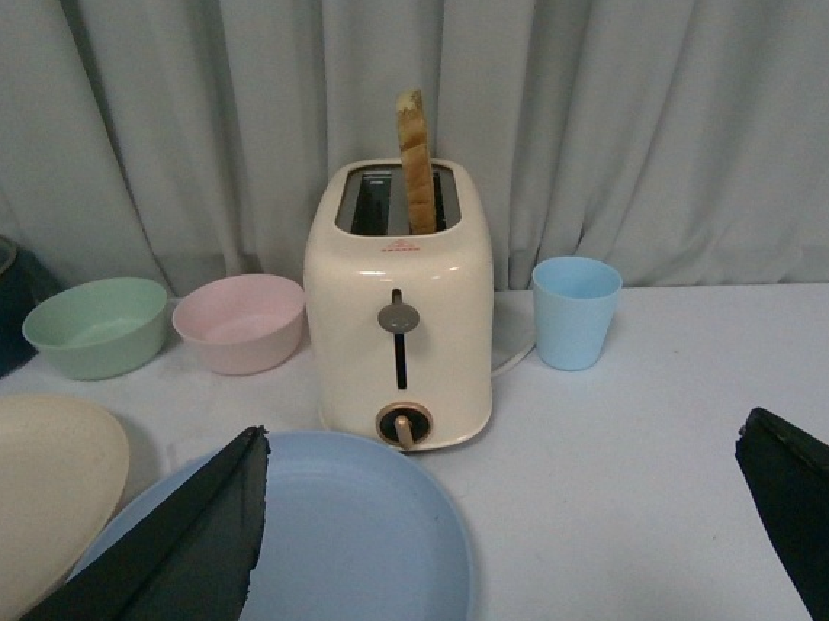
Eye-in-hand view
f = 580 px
Suppose a toy car drives from the cup straight to the photo's right side. Does it have to cross the middle of the photo?
No

Which direction, right or left, would the cup travel in this view if relocated to the gripper's other side?
Left

